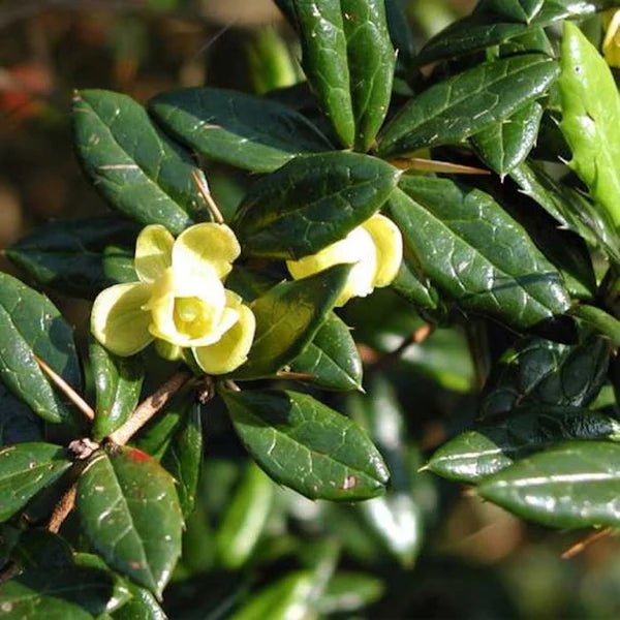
Question: Please compute the straight-line distance between the brown branch at (149, 408) and the thorn at (66, 389).
Answer: About 0.009m, straight-line.

Question: Camera distance of the thorn at (66, 389)?
Answer: The depth is 0.195m.

Question: Quick check: width of the brown branch at (149, 408)?
Answer: Close to 0.002m.

